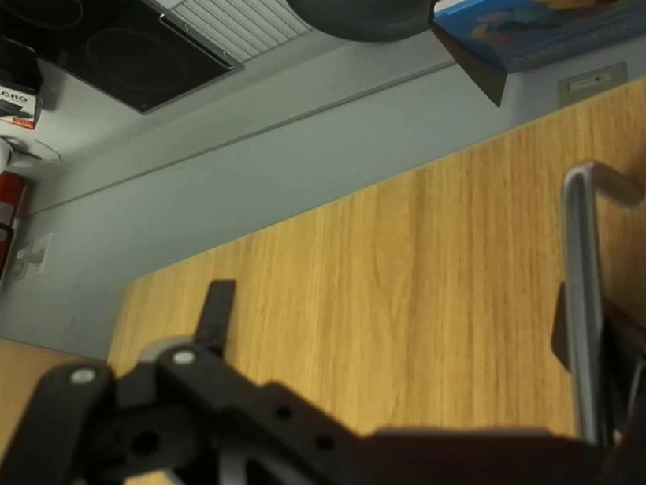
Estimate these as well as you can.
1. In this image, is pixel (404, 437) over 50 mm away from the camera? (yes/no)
Yes
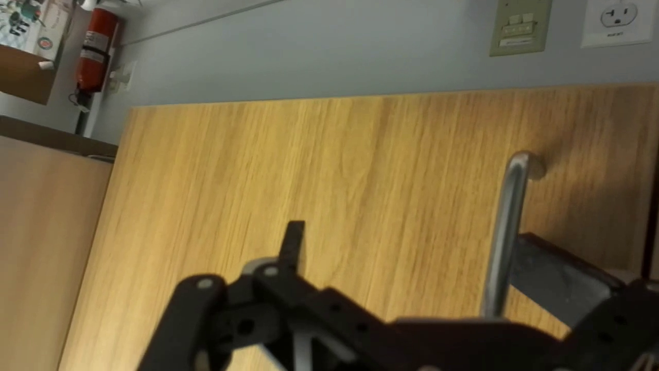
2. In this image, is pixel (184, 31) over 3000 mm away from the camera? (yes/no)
No
